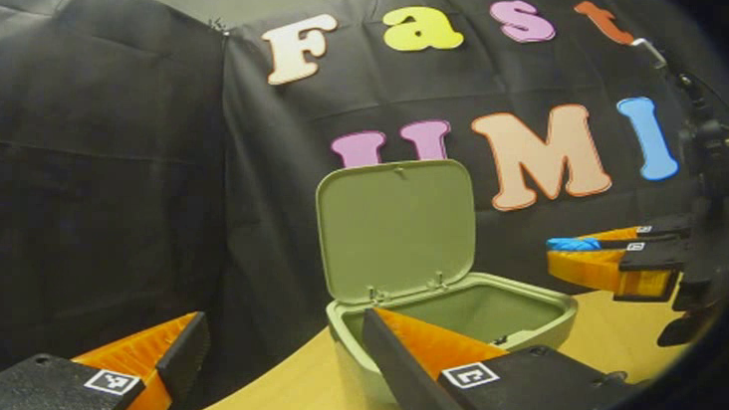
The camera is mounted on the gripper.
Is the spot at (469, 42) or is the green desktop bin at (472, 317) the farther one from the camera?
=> the spot at (469, 42)
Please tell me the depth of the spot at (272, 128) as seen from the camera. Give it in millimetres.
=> 892 millimeters
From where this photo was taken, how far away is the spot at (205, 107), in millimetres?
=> 840 millimeters
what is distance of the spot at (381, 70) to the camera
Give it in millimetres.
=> 816 millimeters
